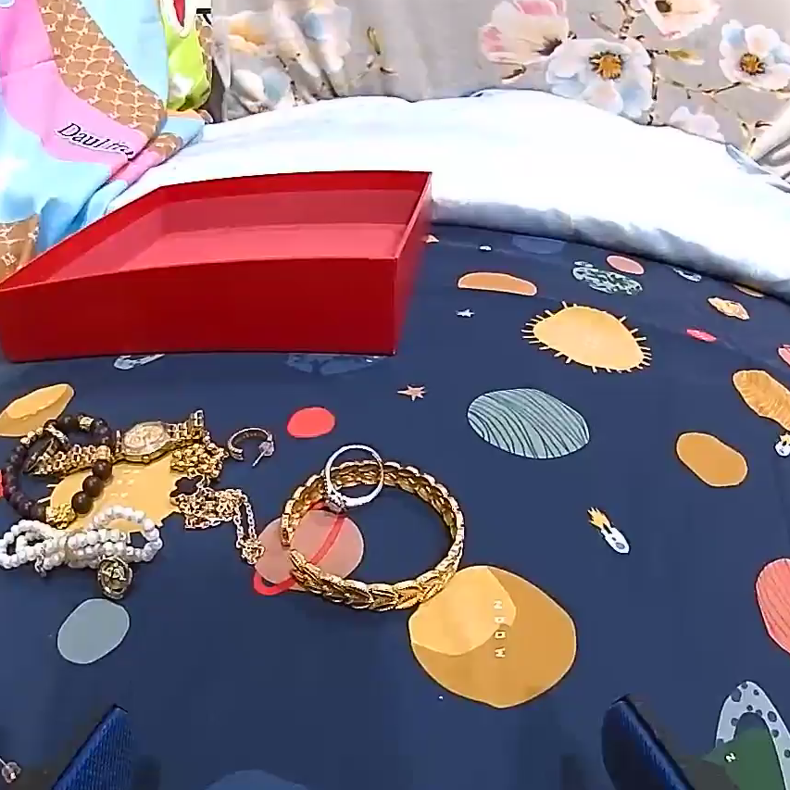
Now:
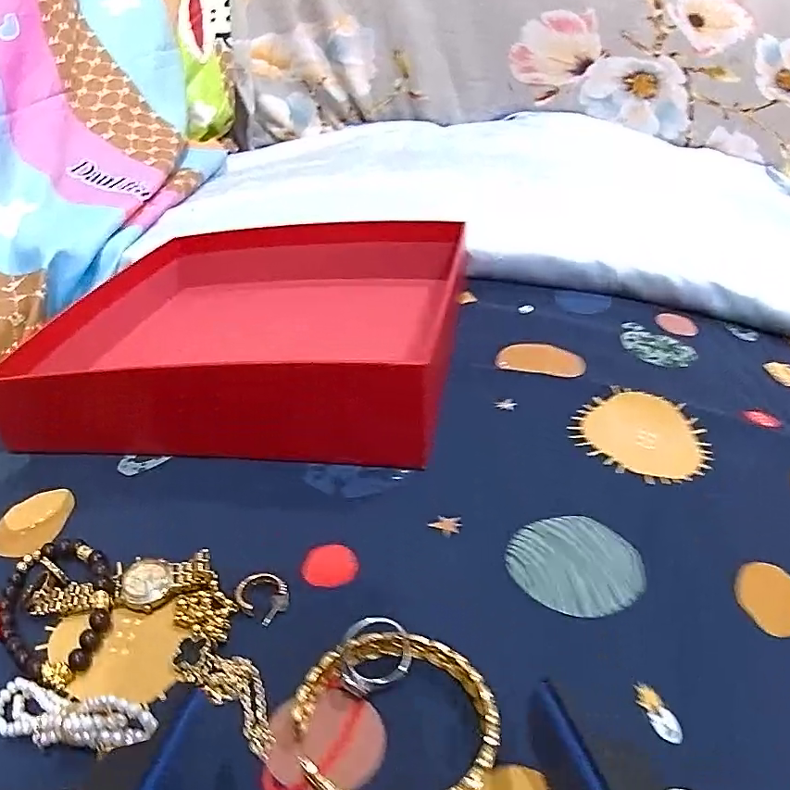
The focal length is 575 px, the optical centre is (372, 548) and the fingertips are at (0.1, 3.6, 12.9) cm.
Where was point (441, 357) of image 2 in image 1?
[407, 274]
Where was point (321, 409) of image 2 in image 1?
[303, 301]
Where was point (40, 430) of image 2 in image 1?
[39, 339]
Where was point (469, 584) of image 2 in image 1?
[435, 434]
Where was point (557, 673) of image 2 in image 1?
[515, 497]
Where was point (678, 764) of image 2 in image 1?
[626, 571]
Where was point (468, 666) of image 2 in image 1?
[437, 484]
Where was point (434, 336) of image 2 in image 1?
[404, 246]
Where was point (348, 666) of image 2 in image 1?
[330, 489]
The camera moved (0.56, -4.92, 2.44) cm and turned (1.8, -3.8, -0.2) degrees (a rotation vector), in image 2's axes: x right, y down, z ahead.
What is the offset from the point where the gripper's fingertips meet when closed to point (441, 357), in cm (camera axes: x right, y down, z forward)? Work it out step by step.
Match in image 1: (407, 274)
Lens distortion: too large to triangulate
Estimated depth ~ 25.1 cm
Right of the camera ~ 3.1 cm
Down from the camera ~ -8.7 cm
Offset = (right, down, depth) - fingertips = (3.1, -8.7, 25.1) - (0.1, 3.6, 12.9) = (3.0, -12.3, 12.2) cm
Between the fingers? no
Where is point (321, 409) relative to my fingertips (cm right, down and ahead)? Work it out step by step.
Match in image 1: (303, 301)
Lens distortion: too large to triangulate
Estimated depth ~ 22.2 cm
Right of the camera = (x - centre x) * depth / focal length = (321 - 372) * 22.2 / 575 = -2.0 cm
Down from the camera = (y - centre y) * depth / focal length = (409 - 548) * 22.2 / 575 = -5.4 cm
Offset = (right, down, depth) - fingertips = (-2.0, -5.4, 22.2) - (0.1, 3.6, 12.9) = (-2.1, -9.0, 9.3) cm
Between the fingers? no
